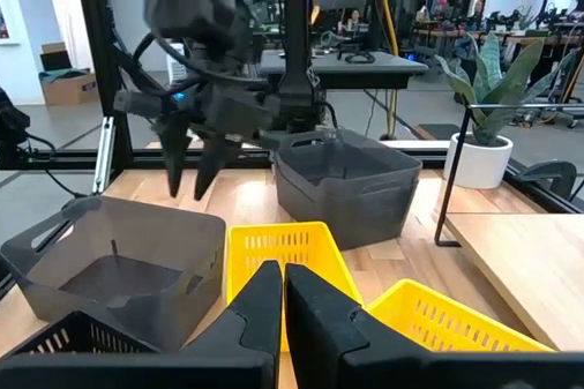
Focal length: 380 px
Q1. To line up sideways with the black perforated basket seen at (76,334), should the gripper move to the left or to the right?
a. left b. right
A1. a

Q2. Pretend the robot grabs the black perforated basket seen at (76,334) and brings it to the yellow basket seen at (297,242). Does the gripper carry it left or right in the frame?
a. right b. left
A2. a

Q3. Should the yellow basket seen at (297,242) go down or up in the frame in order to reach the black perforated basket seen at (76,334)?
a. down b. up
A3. a

